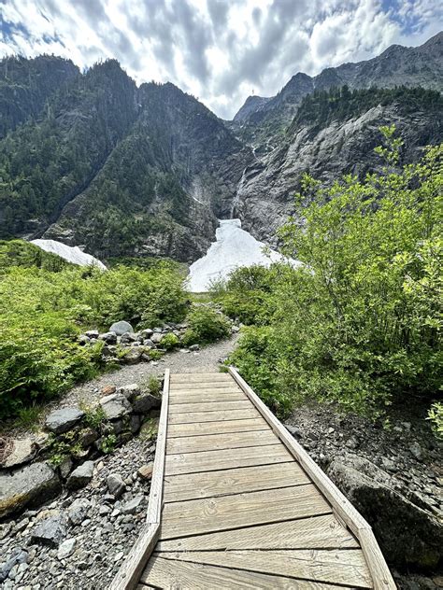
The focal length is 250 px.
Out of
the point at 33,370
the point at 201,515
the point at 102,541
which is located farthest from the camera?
the point at 33,370

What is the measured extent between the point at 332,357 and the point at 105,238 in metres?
59.8

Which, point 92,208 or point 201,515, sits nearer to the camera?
point 201,515

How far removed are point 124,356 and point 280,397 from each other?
422 centimetres

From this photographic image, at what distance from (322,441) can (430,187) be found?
4857 mm

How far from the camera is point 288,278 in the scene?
593 cm

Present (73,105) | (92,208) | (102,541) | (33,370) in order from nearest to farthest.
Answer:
(102,541), (33,370), (92,208), (73,105)

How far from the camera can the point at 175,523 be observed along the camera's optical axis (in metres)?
2.11

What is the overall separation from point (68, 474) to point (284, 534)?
10.3 ft

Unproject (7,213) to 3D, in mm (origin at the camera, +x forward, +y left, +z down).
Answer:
(51062, 44293, -16887)

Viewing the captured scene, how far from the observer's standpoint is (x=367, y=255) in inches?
182

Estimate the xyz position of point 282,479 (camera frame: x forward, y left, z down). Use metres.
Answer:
(2.64, -0.65, 1.97)

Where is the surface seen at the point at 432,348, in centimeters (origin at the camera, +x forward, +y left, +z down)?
(414, -353, 90)

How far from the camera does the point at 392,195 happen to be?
4.82 m

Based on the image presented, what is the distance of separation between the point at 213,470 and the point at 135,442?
6.74 feet

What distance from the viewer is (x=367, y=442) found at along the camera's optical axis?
4.26 metres

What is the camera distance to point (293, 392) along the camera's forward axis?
5230 mm

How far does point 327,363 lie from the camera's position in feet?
17.3

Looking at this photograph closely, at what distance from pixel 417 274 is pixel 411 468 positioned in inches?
120

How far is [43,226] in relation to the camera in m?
53.8

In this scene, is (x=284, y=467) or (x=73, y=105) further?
(x=73, y=105)

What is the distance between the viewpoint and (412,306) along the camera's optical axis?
396 cm

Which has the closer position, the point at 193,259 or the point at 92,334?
the point at 92,334
